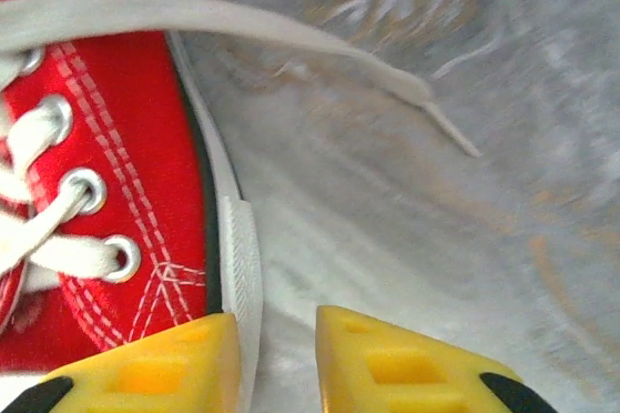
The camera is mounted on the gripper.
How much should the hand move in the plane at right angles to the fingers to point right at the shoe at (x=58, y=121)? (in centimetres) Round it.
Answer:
5 left, 4 up
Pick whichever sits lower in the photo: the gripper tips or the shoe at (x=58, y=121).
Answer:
the gripper tips
